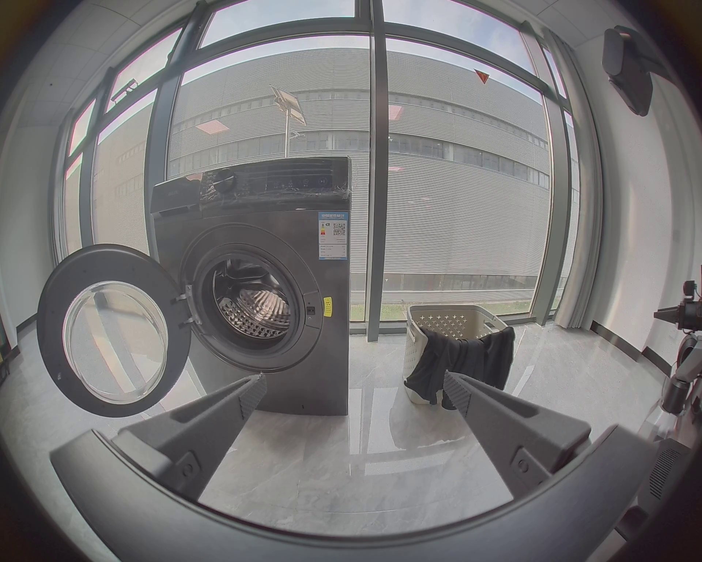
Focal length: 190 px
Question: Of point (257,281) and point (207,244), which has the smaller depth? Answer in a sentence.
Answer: The nearer one is point (207,244).

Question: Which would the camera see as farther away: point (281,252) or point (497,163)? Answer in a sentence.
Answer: It's point (497,163).

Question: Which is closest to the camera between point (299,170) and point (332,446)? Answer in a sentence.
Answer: Point (299,170) is nearer the lens.

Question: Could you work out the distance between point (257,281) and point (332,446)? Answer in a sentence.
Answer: My estimate is 23.2 inches.

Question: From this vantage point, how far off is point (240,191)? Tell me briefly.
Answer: Estimated at 14.7 inches.

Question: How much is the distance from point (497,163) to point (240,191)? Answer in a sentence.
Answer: It comes to 57.2 inches.

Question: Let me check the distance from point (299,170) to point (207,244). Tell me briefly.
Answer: Close to 11.8 inches.

